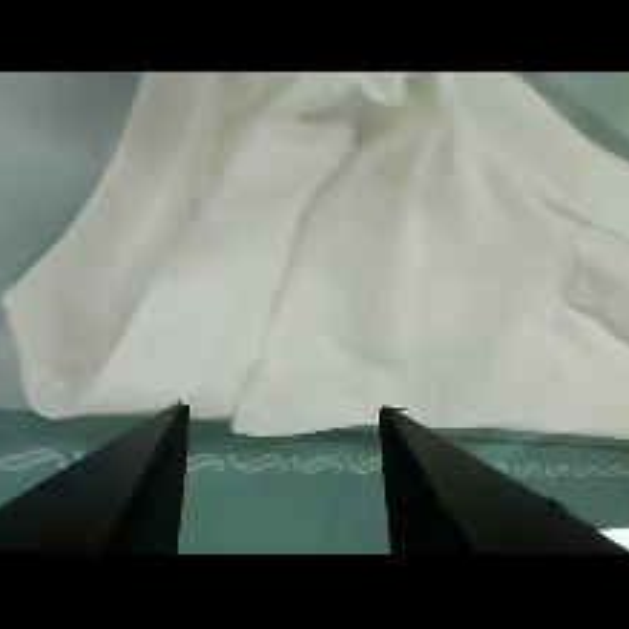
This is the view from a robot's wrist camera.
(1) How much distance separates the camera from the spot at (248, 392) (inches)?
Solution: Roughly 12 in.
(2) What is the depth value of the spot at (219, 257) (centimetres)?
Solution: Roughly 27 cm.
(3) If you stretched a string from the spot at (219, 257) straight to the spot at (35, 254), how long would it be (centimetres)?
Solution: Roughly 7 cm.
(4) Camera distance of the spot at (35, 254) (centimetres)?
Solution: Roughly 23 cm.
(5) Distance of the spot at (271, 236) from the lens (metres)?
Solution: Roughly 0.29 m.
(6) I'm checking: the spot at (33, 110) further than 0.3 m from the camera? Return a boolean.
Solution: False
